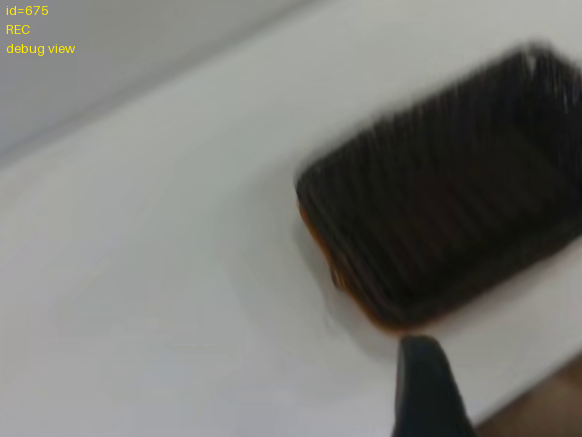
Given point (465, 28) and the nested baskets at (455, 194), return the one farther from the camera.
Point (465, 28).
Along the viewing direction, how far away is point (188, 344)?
62.9 cm.
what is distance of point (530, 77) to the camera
62.2 cm.
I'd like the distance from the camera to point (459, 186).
62.7 cm.
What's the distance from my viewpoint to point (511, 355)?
58.0 cm.
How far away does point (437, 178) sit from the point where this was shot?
63.2 cm.
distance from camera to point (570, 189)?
61.6 cm.
